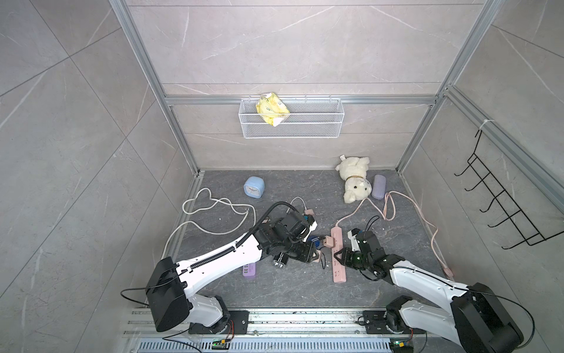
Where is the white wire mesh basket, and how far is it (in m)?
(307, 119), 0.908 m
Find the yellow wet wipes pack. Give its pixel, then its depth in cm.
(270, 105), 88.2 cm
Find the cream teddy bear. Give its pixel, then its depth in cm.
(357, 186), 104.9 cm
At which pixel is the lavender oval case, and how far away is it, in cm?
(379, 191), 109.3 cm
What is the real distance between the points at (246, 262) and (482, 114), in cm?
90.7
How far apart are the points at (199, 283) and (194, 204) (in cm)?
72.6
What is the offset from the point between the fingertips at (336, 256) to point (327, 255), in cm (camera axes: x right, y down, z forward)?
-3.2, 0.6, 3.1
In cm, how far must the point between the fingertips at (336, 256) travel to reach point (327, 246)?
5.4
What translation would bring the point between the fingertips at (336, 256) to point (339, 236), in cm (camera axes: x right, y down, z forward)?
2.2, -7.2, 4.0
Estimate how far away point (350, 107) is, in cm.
98.6
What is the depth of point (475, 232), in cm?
79.1
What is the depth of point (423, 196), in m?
1.101
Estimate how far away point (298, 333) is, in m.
0.742
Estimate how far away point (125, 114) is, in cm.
74.2
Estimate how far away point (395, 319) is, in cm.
65.4
